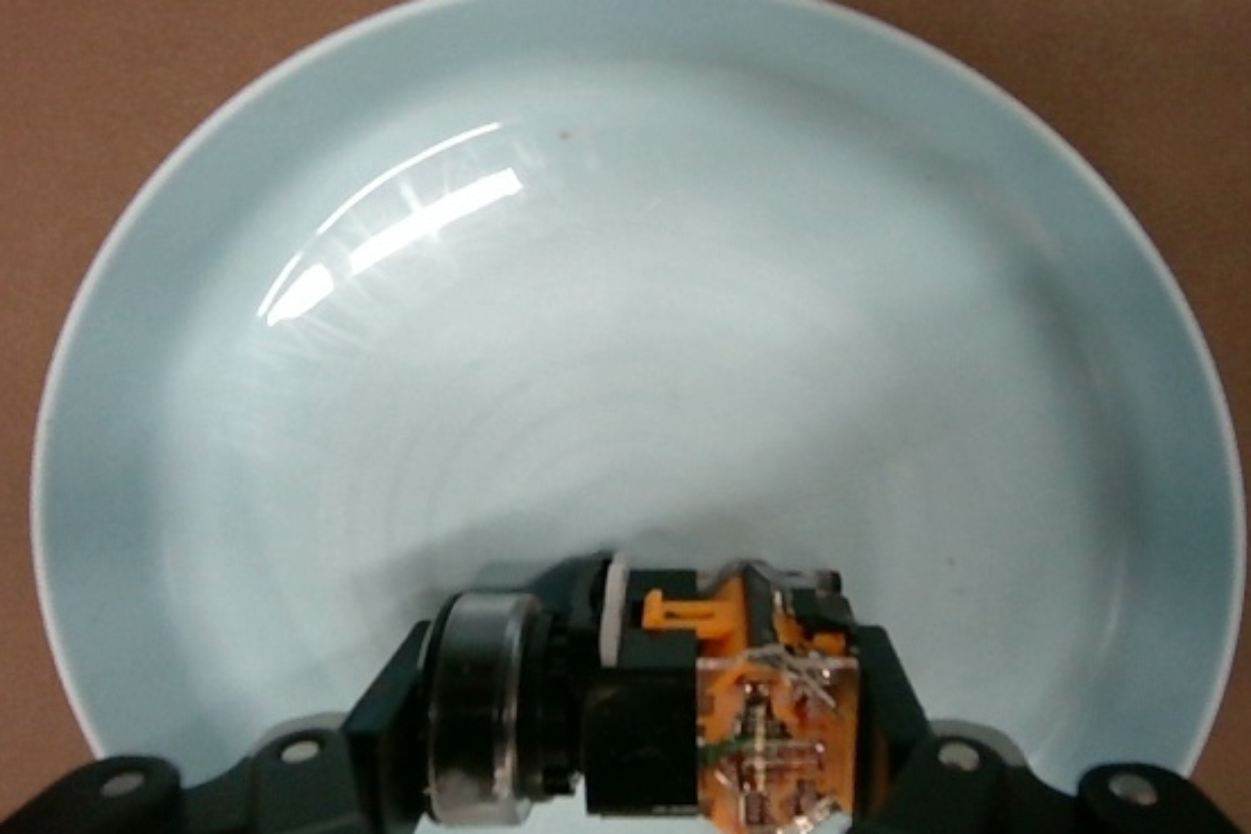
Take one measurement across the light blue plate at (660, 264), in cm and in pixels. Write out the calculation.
True size ≈ 16.7 cm
Opposite edges: (54, 370), (1216, 382)
Apparent size = √((1216 - 54)² + (382 - 370)²) = 1162 px
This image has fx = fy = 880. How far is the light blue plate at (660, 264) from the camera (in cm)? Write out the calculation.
Distance from the camera = focal length · true size / apparent size = 880 · 16.7 / 1162 = 12.6 cm
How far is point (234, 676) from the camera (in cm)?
15.6
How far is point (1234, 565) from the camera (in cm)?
12.9
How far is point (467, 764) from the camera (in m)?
0.124
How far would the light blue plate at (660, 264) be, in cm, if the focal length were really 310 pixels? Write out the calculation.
Distance from the camera = focal length · true size / apparent size = 310 · 16.7 / 1162 = 4.5 cm
